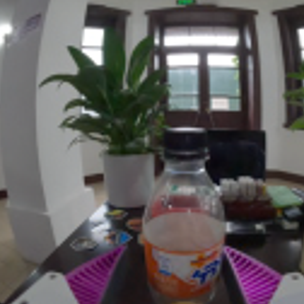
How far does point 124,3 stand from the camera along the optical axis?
3.220 metres

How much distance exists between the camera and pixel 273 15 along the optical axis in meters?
2.613

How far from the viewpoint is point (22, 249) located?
4.398 ft

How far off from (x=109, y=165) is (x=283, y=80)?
3.396m

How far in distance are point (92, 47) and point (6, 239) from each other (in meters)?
3.424

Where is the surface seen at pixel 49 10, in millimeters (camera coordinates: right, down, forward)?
(-689, -919, 993)

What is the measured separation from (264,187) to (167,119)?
3.418 meters

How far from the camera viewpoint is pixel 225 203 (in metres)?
0.525

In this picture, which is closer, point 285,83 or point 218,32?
point 285,83

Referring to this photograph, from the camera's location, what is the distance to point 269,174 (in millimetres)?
3183

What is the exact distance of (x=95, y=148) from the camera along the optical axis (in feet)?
12.291

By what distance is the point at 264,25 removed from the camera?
272.6 cm

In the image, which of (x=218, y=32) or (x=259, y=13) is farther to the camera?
(x=218, y=32)

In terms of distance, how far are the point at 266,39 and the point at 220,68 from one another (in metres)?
1.026

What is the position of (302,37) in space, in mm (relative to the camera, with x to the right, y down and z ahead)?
(2500, -2056, 2484)

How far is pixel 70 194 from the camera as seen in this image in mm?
1476

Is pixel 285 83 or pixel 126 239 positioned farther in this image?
pixel 285 83
